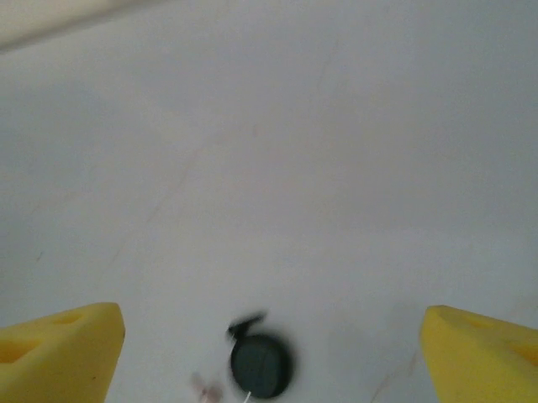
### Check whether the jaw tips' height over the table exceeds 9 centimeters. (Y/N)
Y

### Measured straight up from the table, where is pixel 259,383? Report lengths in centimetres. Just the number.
2.0

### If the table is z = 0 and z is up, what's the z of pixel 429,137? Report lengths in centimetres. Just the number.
0.0

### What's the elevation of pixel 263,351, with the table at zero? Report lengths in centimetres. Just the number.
2.0

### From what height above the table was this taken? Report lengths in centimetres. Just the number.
26.2

